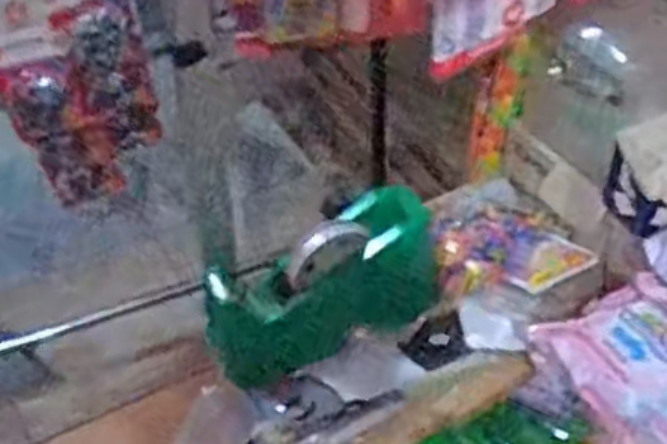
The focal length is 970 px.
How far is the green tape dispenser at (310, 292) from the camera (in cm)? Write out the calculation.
Edge pixels: (210, 345), (433, 236)
Physical span ≈ 21.0 cm
Apparent span = sqrt((433 - 210)^2 + (345 - 236)^2) = 248 px
Distance from the camera = focal length * physical span / apparent span = 970 * 21.0 / 248 = 82.1 cm
